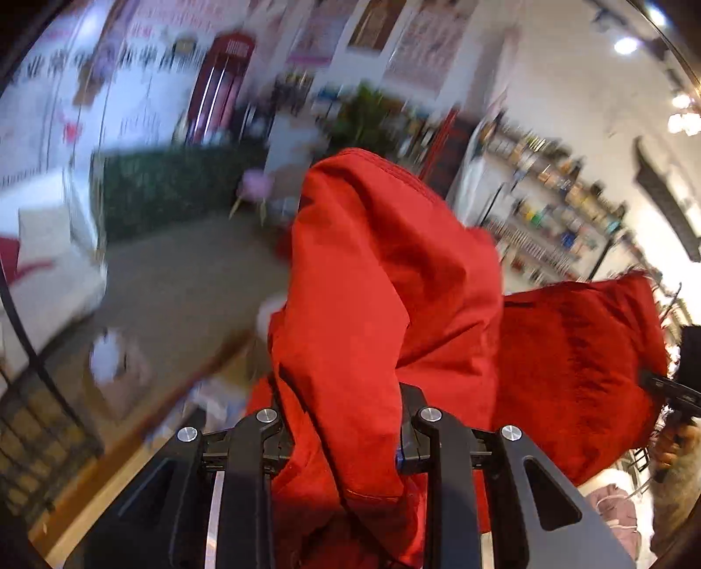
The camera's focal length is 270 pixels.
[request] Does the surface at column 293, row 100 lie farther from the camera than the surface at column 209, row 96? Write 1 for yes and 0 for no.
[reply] 1
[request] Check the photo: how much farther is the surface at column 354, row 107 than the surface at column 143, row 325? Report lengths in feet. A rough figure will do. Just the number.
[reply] 3
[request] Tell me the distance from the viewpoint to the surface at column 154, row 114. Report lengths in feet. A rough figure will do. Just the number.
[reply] 5
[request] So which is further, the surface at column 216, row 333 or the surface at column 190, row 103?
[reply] surface at column 190, row 103
